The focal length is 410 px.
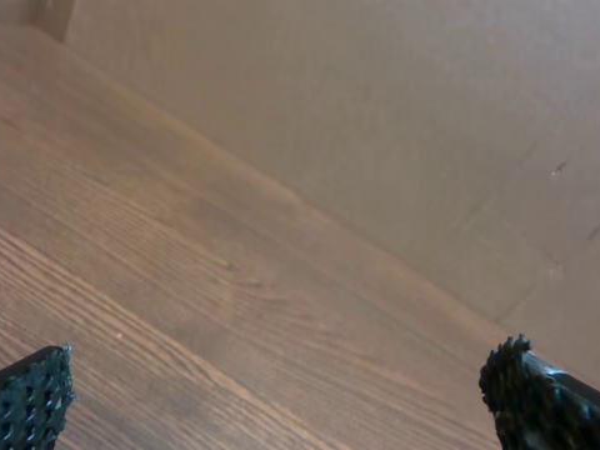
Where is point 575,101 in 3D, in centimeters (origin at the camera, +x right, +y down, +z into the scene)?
(34.7, -15.6, 53.9)

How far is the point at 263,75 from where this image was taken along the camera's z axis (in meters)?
0.58

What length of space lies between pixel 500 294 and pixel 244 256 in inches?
17.03

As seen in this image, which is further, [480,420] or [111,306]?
[480,420]

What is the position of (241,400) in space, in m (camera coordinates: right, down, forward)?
(-0.042, 0.127, 0.290)

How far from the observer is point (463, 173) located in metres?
0.59

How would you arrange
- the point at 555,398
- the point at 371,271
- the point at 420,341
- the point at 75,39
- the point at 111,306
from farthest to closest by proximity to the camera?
1. the point at 75,39
2. the point at 371,271
3. the point at 420,341
4. the point at 111,306
5. the point at 555,398

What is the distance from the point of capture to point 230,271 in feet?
1.31

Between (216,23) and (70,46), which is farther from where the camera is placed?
(70,46)

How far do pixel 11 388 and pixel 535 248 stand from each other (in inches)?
26.39

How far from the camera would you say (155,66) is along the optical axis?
600 millimetres

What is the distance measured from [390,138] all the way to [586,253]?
0.32 metres

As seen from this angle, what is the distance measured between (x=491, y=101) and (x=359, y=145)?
0.585 feet

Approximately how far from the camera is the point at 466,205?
1.990 ft

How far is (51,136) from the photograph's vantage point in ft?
1.35

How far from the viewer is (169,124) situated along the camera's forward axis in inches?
23.18

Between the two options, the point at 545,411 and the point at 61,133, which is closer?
the point at 545,411

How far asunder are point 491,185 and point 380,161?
157 millimetres

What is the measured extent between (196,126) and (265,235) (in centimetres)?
24.4

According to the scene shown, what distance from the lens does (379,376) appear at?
15.58 inches

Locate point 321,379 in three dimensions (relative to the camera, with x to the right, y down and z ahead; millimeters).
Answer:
(18, 132, 350)

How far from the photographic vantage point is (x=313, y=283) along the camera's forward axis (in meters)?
0.46

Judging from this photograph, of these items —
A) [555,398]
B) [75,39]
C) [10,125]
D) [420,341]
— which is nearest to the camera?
[555,398]
